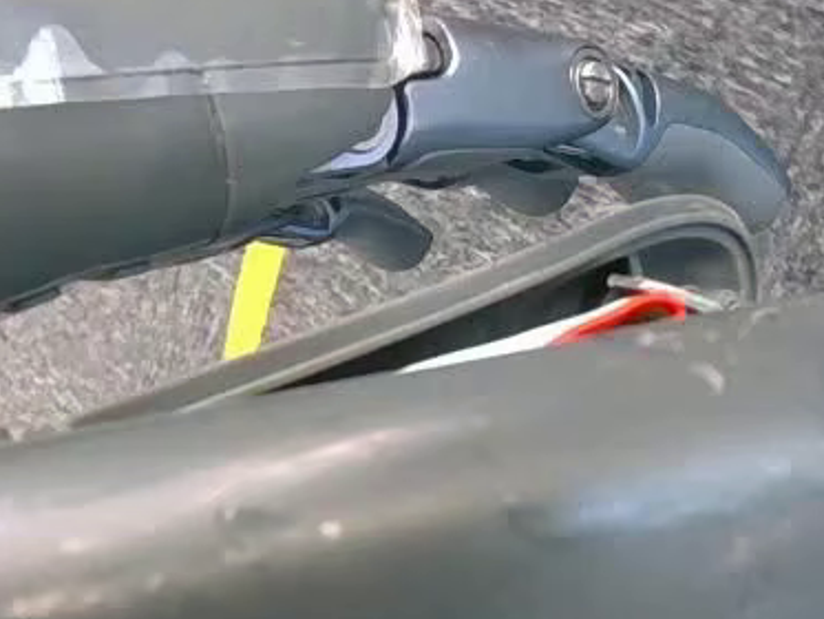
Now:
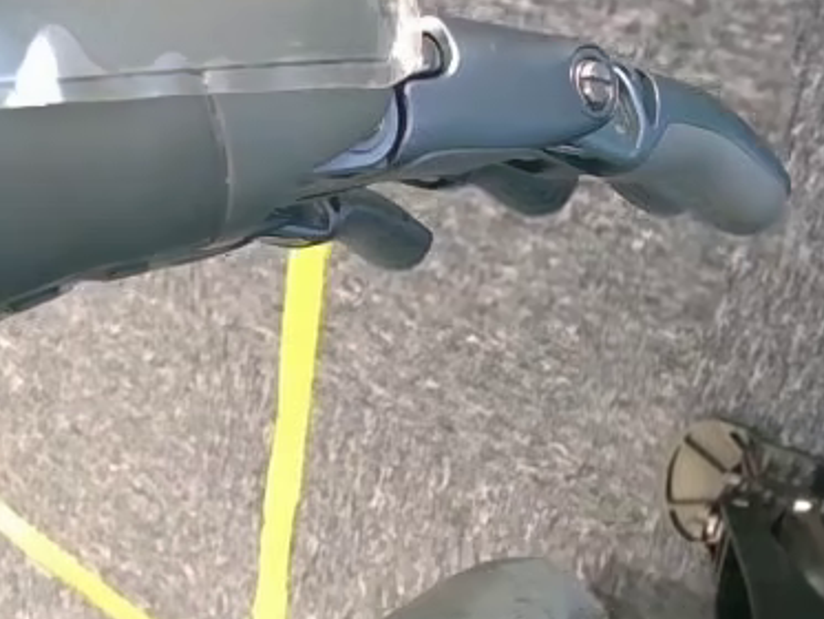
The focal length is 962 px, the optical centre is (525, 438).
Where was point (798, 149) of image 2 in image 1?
[789, 190]
